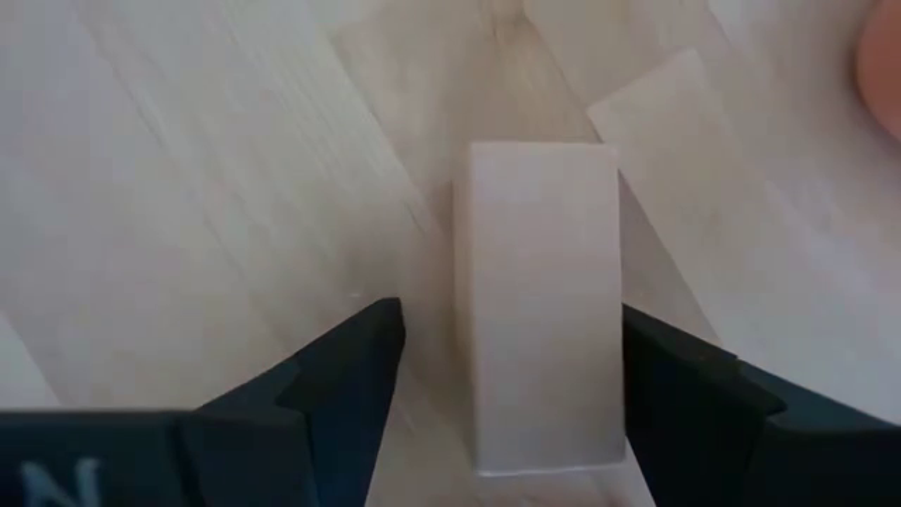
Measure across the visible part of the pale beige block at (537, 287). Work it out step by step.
Real size ≈ 5.9 cm
Edges: (534, 143), (543, 470)
Size in pixels = sqrt((543 - 534)^2 + (470 - 143)^2) = 327 px
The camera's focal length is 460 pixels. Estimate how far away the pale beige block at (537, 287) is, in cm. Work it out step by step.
Depth = focal length * real size / size in pixels = 460 * 5.9 / 327 = 8.3 cm
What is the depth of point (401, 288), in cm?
10.7
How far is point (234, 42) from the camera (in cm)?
10.4
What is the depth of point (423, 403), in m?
0.106
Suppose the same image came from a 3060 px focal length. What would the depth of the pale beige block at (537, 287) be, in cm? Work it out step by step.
Depth = focal length * real size / size in pixels = 3060 * 5.9 / 327 = 55.2 cm
